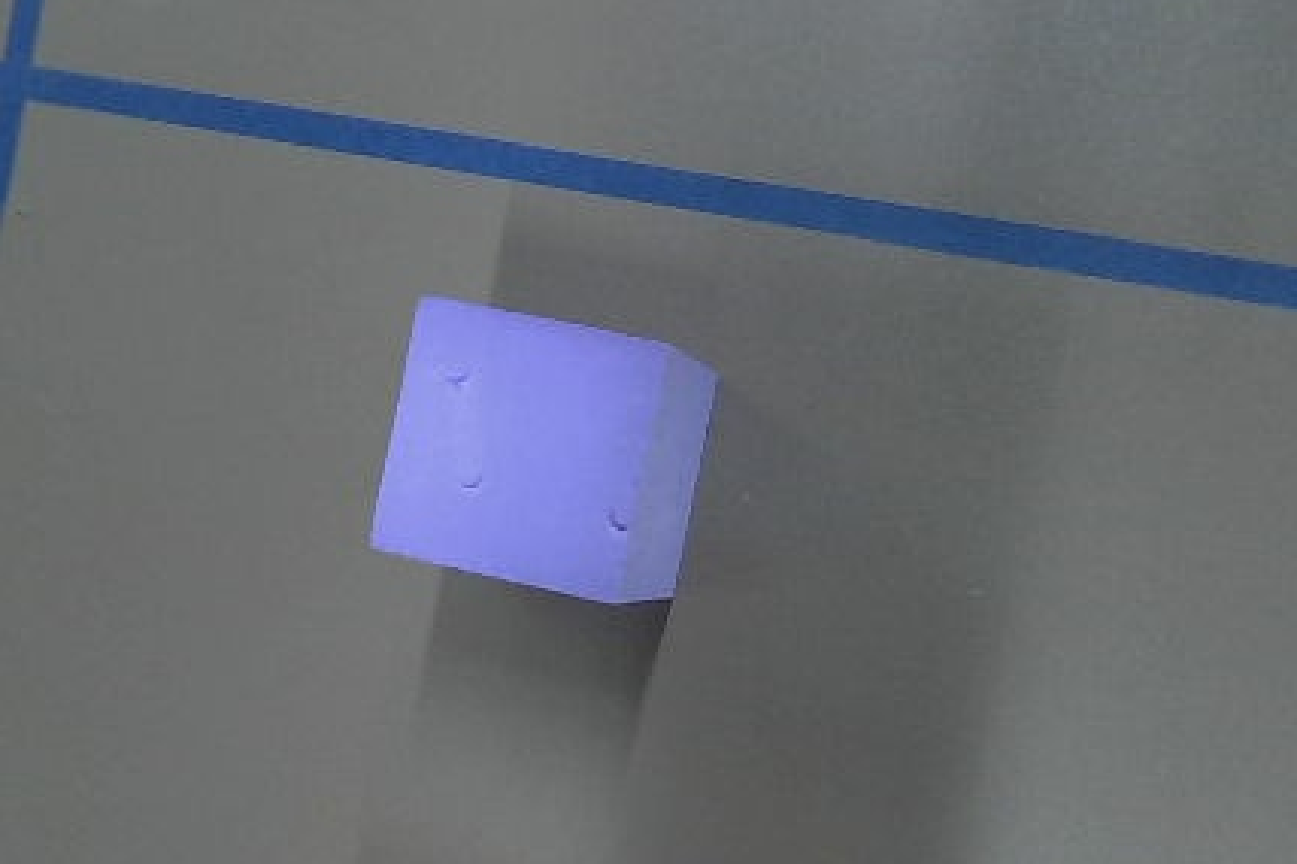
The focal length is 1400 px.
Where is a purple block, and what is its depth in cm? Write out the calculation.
Pixel: (543, 450)
Edge pixels: (518, 581), (570, 326)
Apparent size = sqrt((570 - 518)^2 + (581 - 326)^2) = 260 px
Real size ≈ 5.9 cm
Depth = focal length * real size / apparent size = 1400 * 5.9 / 260 = 31.8 cm
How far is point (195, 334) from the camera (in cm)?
40.4
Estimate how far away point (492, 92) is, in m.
0.384
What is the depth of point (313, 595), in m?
0.397
